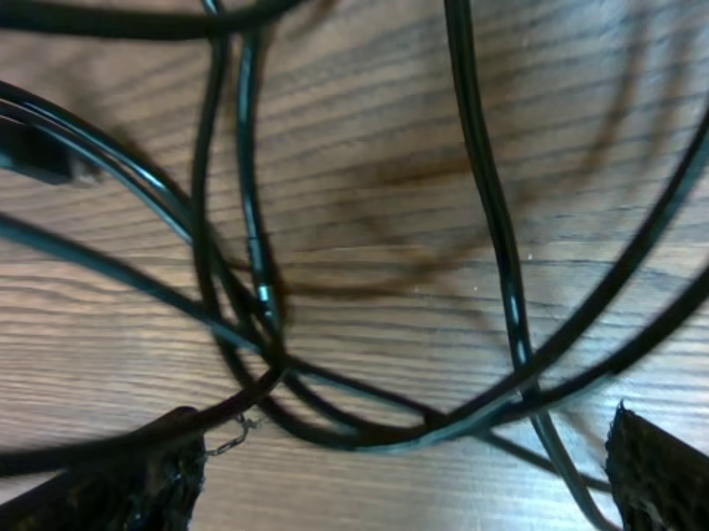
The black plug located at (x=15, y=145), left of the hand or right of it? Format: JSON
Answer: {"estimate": "left"}
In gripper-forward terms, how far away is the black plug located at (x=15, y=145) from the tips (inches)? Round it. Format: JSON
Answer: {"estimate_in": 3}
